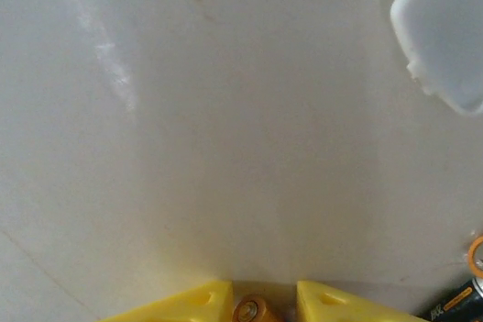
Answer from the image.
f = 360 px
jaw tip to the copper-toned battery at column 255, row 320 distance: 7 millimeters.
